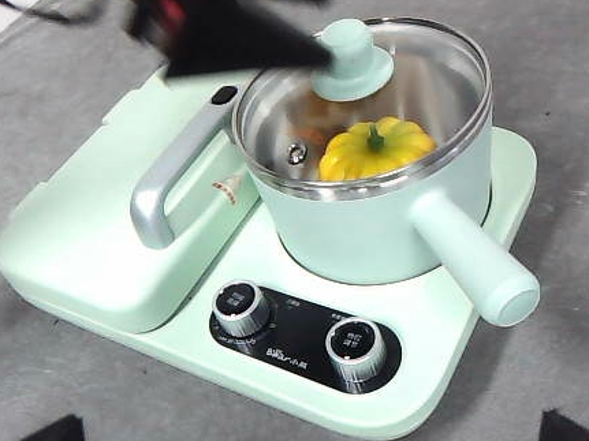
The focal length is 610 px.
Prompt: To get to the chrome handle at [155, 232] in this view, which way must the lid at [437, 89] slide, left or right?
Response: left

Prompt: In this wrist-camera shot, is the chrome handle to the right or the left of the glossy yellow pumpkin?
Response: left

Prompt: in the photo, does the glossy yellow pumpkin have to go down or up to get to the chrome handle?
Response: down

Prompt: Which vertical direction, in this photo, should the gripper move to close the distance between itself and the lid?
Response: up

